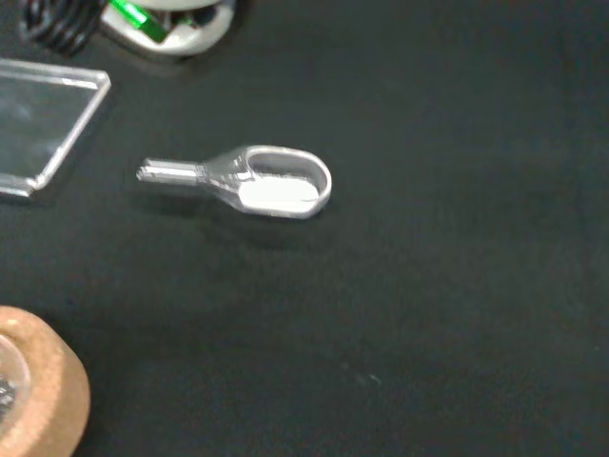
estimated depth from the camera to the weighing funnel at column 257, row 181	12 in
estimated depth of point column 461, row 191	12 in
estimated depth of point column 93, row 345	11 in
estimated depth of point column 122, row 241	12 in
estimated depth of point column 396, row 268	11 in
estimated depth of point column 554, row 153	13 in
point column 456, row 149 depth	13 in
